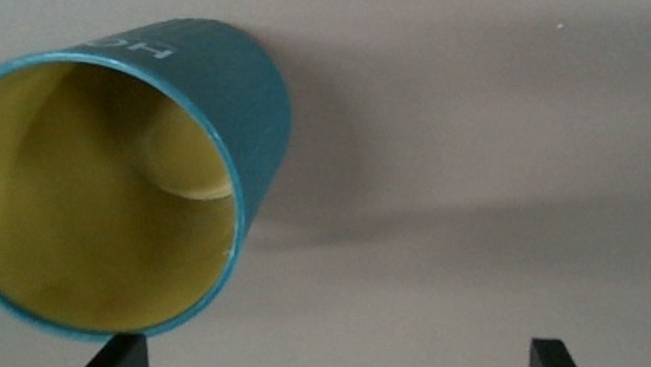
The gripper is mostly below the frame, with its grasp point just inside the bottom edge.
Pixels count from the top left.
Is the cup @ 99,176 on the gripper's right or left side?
The cup @ 99,176? left.

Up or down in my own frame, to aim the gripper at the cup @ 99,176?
Move up.

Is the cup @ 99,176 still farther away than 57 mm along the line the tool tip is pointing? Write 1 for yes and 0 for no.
1

